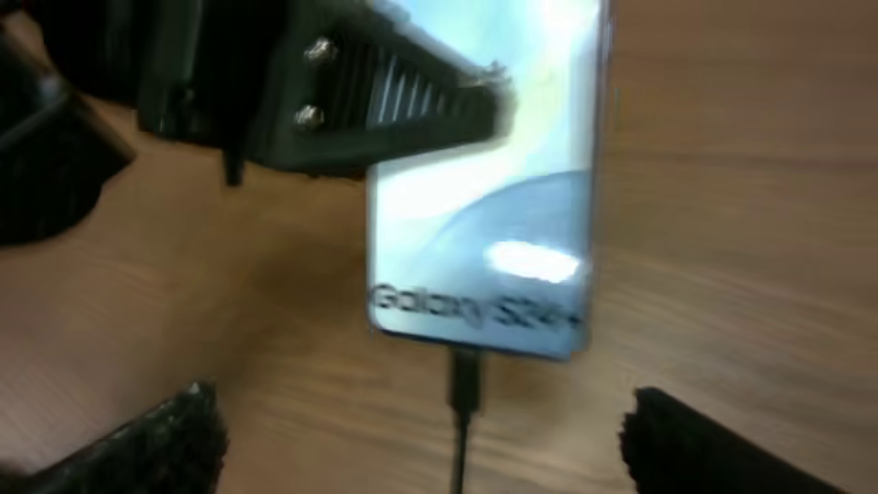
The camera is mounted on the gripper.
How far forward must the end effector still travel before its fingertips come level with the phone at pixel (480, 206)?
Looks like 5.6 cm.

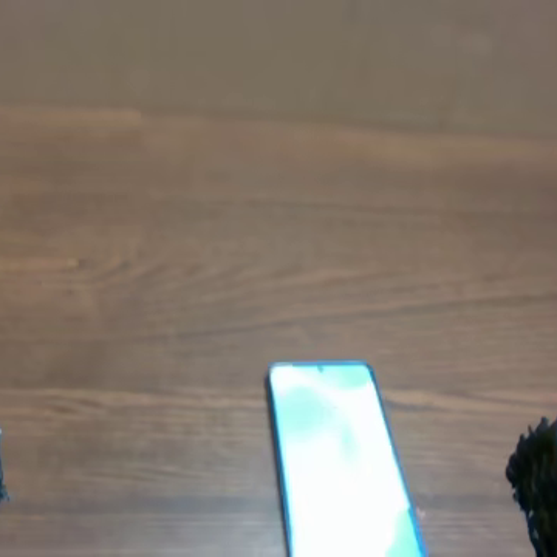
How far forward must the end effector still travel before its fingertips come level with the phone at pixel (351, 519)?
Looks like 12.6 cm.

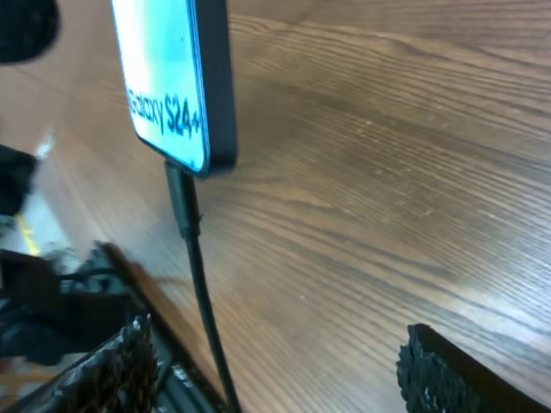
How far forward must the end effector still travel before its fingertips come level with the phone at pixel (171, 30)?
Looks like 1.7 cm.

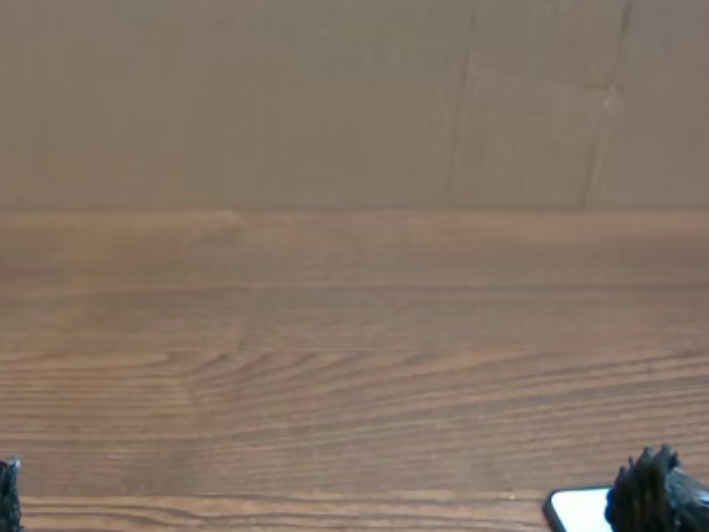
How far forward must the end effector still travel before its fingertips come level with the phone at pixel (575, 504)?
Looks like 13.7 cm.

